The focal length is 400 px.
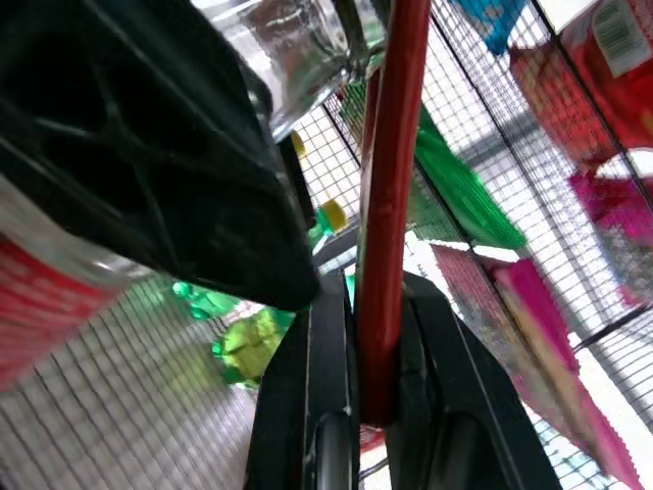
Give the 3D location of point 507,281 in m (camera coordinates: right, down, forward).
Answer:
(0.094, 0.019, 0.205)

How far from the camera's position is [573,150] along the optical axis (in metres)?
0.362

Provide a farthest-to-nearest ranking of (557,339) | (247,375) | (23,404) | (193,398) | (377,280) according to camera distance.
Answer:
(247,375) > (193,398) > (557,339) > (23,404) > (377,280)

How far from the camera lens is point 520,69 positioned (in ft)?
1.205

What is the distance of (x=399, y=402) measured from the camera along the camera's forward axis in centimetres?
6.5

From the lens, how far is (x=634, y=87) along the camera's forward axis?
0.266 m

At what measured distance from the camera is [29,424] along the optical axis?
0.149m

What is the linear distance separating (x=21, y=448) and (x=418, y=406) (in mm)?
156

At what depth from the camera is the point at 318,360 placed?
6.4cm

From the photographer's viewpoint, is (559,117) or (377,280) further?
(559,117)

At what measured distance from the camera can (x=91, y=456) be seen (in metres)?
0.166

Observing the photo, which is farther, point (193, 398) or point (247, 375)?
point (247, 375)

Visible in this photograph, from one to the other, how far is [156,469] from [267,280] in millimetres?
190

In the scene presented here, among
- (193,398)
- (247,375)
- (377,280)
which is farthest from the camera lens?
(247,375)

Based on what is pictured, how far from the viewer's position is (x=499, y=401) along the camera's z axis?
0.060m

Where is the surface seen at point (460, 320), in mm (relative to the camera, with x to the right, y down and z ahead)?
(25, 14, 73)

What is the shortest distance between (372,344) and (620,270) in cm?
44.4

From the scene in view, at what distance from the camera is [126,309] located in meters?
0.248

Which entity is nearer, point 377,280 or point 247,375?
point 377,280

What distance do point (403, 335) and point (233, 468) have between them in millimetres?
239

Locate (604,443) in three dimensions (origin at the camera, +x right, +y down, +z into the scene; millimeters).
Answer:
(142, 102, 203)

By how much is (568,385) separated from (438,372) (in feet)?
0.623
